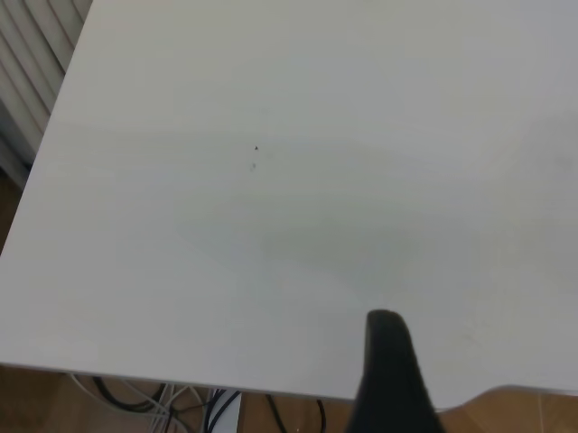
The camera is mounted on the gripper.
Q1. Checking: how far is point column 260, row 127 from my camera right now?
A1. 56.9 cm

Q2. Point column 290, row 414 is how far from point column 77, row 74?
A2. 89.4 cm

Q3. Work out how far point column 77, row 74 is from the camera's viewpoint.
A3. 60.4 cm

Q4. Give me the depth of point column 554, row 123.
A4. 56.6 cm

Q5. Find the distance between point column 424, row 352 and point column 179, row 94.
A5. 36.0 cm

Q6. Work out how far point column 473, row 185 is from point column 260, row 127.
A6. 21.9 cm

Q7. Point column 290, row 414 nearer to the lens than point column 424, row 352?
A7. nope

